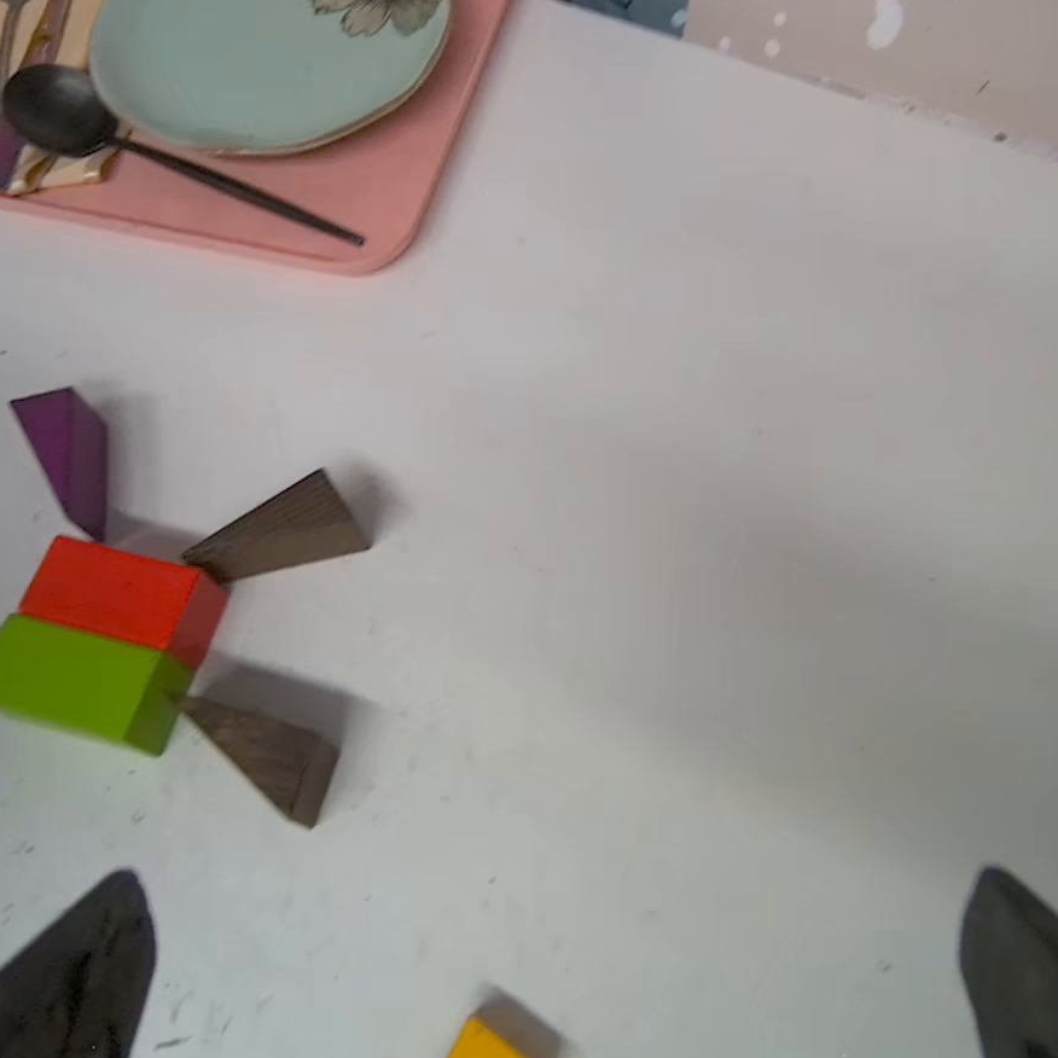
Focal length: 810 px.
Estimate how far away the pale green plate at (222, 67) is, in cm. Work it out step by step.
Real size ≈ 19.5 cm
Edge pixels: (93, 32), (446, 32)
Size in the image = 446 - 93 = 353 px
Depth = focal length · real size / size in the image = 810 · 19.5 / 353 = 44.7 cm
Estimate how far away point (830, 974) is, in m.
0.26
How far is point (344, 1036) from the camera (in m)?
0.26
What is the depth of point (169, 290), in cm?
39.6
